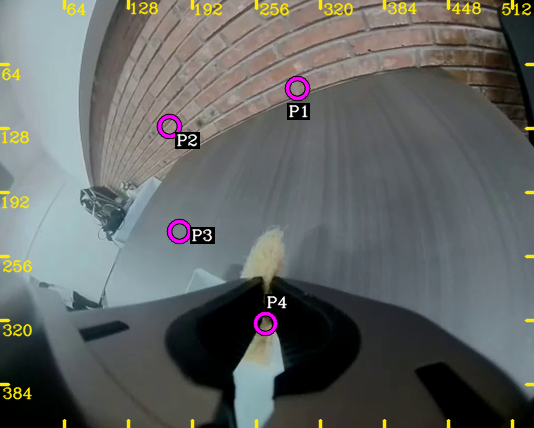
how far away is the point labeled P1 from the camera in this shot 37.3cm
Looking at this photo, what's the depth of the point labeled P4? 11.0cm
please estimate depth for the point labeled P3 32.9cm
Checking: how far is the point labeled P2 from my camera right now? 61.0cm
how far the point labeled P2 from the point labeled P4 86.0cm
